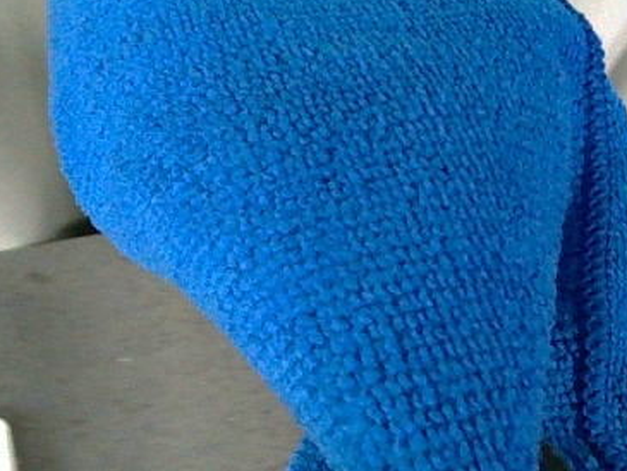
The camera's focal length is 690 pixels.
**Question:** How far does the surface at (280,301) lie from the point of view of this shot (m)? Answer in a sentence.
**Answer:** It's about 0.075 m away.

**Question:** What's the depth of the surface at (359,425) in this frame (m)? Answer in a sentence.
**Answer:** The depth is 0.067 m.

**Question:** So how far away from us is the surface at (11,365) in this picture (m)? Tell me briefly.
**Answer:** Close to 0.463 m.

